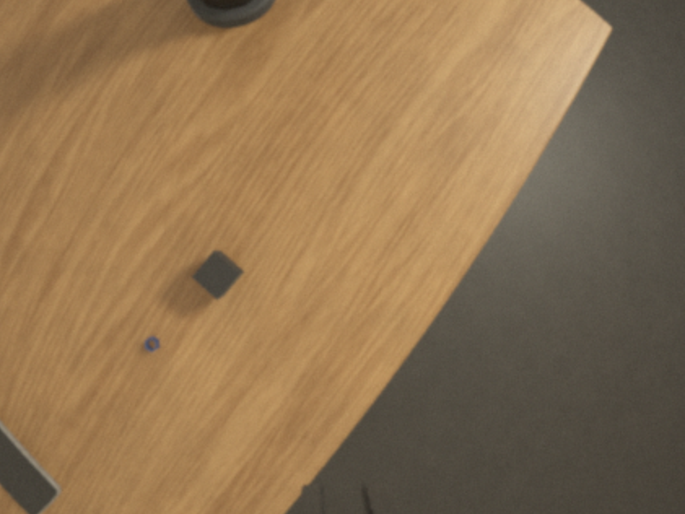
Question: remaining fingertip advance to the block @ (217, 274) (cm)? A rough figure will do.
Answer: 27 centimetres

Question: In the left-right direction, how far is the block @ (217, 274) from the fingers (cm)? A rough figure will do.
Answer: Left 9 centimetres

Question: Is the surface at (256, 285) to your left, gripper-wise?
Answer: Yes

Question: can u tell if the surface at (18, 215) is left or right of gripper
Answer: Left

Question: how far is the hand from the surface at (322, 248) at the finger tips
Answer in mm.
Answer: 303 millimetres

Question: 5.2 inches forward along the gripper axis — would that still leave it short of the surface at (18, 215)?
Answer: Yes

